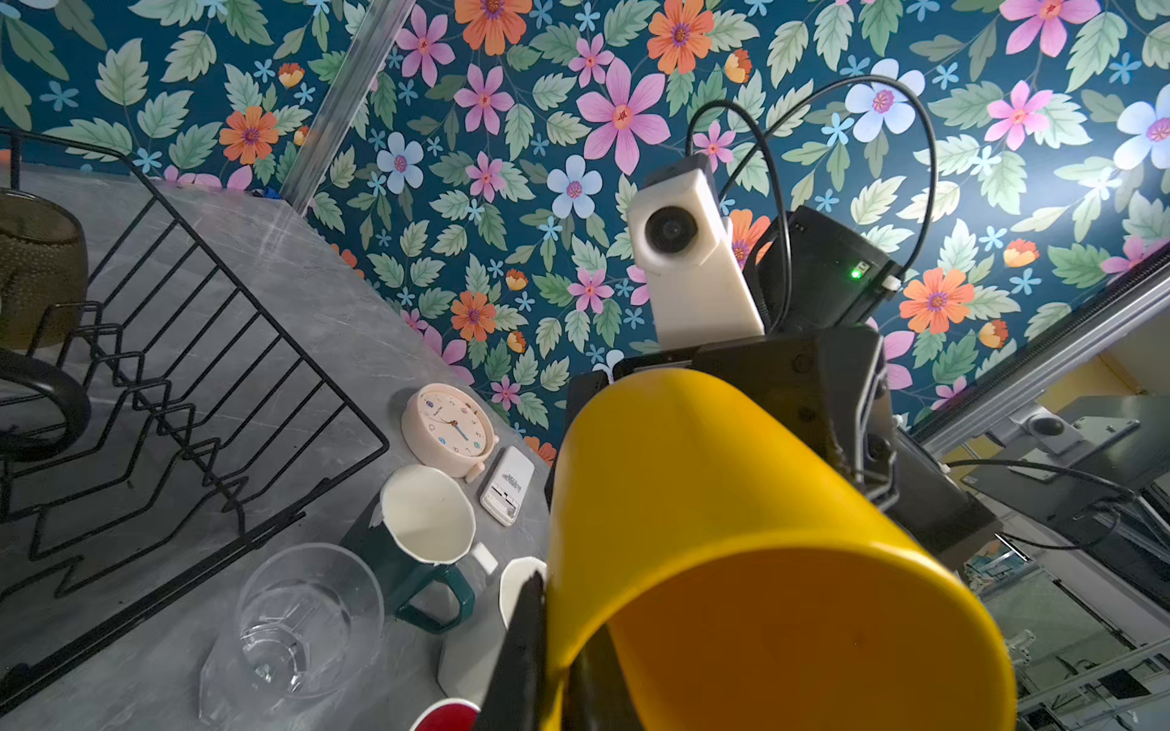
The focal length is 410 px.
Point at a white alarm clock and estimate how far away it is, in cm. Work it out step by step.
Location: (448, 432)
Endpoints: (405, 409), (491, 449)
Apparent span = √((491 − 405)² + (449 − 409)²) = 95 px
True span ≈ 12.6 cm
Depth = focal length × true span / apparent span = 410 × 12.6 / 95 = 54.4 cm
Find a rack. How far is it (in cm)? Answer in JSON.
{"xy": [192, 470], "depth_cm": 33.1}
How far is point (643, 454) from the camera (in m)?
0.091
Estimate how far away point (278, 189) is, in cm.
71.3
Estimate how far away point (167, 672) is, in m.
0.252
